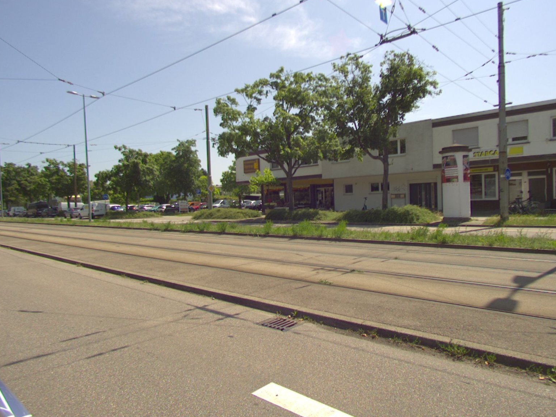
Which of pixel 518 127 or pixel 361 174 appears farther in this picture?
pixel 361 174

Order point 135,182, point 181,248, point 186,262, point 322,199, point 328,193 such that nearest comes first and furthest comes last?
point 186,262, point 181,248, point 328,193, point 322,199, point 135,182

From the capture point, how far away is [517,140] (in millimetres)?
27912

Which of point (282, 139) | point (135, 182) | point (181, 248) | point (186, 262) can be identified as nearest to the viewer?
point (186, 262)

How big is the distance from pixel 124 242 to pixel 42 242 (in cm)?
488

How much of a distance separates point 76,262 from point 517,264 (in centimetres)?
1106

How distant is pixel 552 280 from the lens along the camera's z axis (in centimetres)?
606

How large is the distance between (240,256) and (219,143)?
55.6ft

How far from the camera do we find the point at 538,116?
2261 cm

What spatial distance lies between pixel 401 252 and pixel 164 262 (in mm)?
6286

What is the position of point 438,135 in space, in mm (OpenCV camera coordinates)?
(11922, -5228, 26655)

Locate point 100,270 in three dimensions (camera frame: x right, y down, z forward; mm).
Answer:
(-4381, 1497, 8988)

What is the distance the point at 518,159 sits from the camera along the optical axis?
23444mm

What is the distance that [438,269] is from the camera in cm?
716

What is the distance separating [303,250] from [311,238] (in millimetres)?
2229

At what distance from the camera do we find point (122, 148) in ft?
158

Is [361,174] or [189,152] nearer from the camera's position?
[361,174]

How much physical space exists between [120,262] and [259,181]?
25146mm

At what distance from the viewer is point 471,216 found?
64.7ft

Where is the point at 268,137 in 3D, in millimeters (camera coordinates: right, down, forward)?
(-743, -5324, 27757)

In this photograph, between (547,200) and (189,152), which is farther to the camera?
(189,152)

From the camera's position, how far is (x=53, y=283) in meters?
7.61

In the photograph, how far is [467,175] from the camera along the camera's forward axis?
19.5 m
